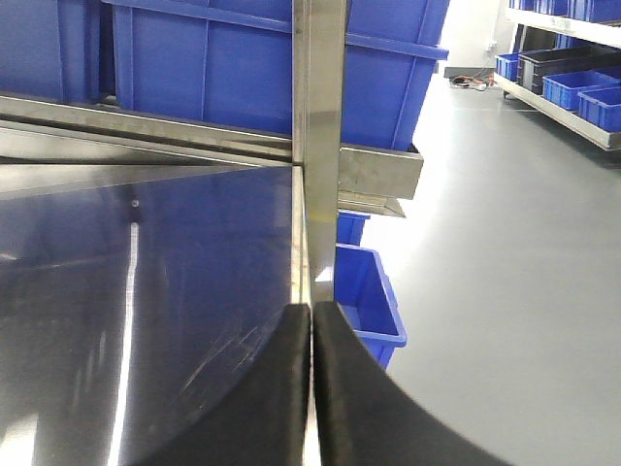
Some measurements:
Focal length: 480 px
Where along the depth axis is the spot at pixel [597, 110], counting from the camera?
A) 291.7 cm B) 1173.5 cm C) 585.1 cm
A)

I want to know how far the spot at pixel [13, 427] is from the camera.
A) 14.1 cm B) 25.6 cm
B)

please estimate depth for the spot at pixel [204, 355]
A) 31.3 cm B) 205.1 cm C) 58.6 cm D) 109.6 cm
A)

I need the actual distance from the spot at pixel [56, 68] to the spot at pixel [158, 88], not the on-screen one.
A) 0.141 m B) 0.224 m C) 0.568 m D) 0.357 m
A)

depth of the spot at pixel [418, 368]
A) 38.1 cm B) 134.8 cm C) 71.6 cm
B)

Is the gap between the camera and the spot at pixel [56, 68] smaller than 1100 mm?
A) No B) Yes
B)

